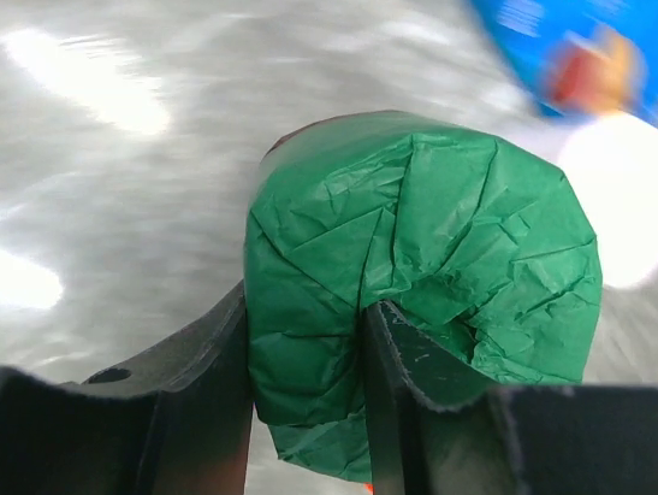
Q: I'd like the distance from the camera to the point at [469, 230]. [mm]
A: 120 millimeters
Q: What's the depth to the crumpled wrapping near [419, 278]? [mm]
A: 119 millimeters
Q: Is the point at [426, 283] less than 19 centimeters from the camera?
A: yep
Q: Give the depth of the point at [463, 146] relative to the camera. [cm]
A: 11.7 centimeters
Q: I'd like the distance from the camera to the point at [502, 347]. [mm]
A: 136 millimeters
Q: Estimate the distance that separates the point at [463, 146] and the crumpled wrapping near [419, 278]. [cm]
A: 3.5 centimeters
